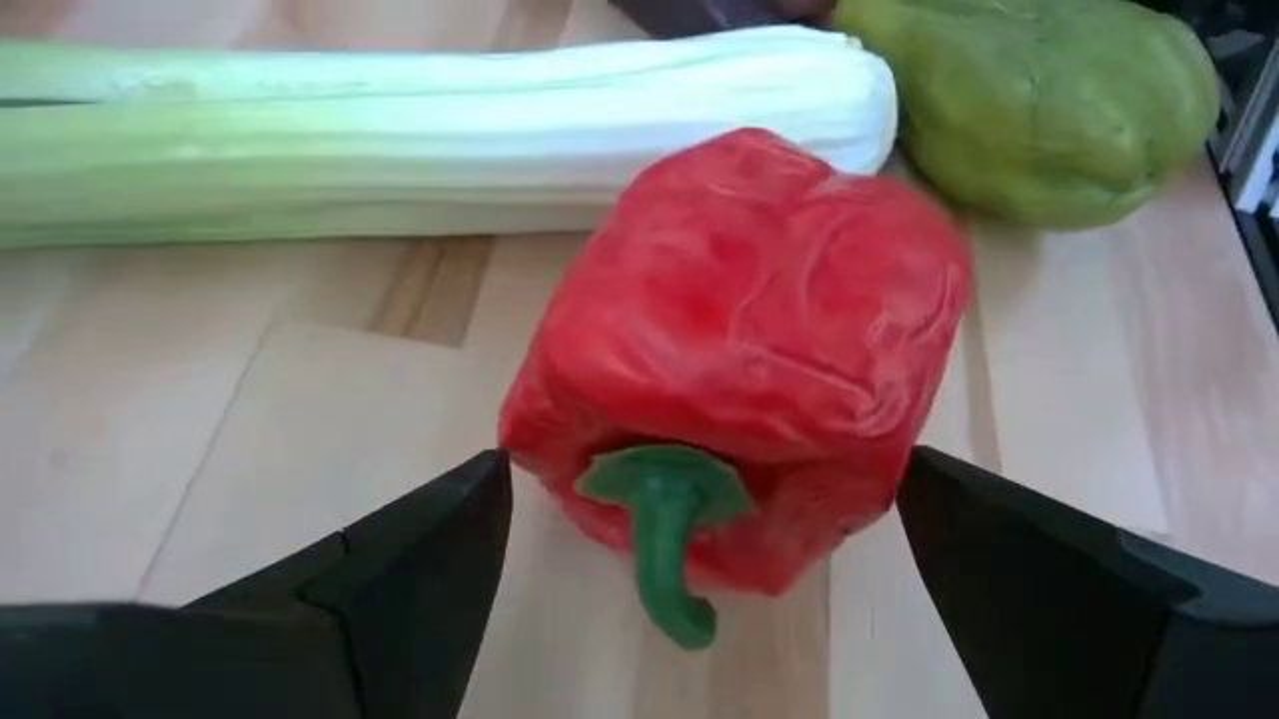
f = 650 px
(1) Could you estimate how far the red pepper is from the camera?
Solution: 0.085 meters
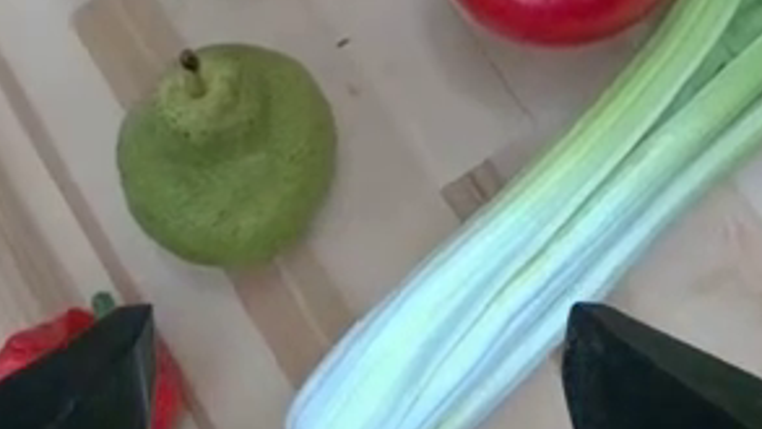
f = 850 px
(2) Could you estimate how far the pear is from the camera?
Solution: 0.267 meters
